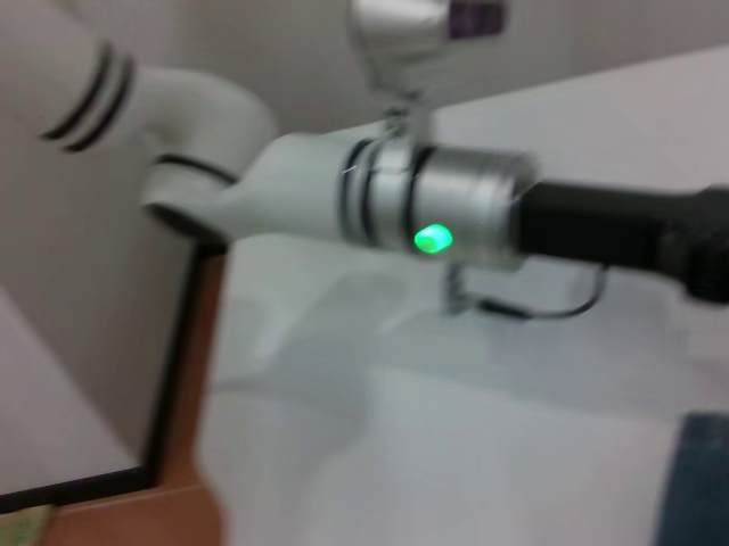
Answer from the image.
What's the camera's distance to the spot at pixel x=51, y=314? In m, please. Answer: That's 0.914 metres.
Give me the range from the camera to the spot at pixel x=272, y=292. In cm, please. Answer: Around 52.0 centimetres.
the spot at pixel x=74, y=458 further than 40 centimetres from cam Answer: Yep.
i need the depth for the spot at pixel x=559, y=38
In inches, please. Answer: 30.1 inches from the camera.
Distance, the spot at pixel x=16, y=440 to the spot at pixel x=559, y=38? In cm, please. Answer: ~97.5 centimetres
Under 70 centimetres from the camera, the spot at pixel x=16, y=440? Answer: Nope.
